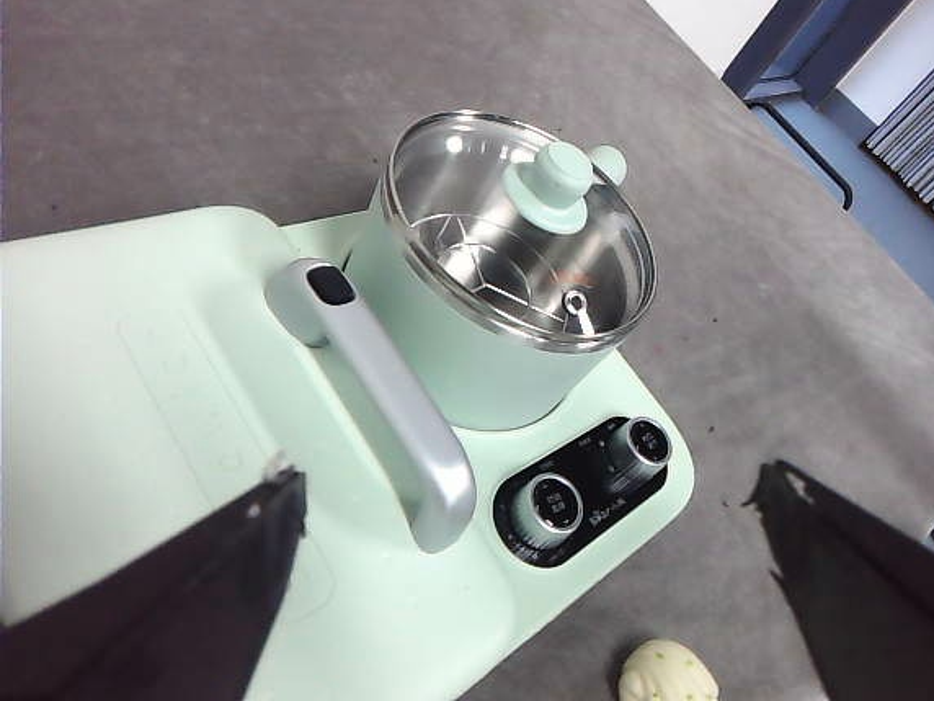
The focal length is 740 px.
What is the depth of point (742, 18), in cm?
152.3
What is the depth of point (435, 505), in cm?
29.9
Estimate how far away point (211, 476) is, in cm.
29.1
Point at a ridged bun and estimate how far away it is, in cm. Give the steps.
Location: (667, 674)
Endpoints: (622, 669), (707, 669)
Apparent size = 707 - 622 = 85 px
Actual size ≈ 4.8 cm
Distance = focal length · actual size / apparent size = 740 · 4.8 / 85 = 41.8 cm
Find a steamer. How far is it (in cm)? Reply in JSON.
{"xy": [474, 375], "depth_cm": 36.5}
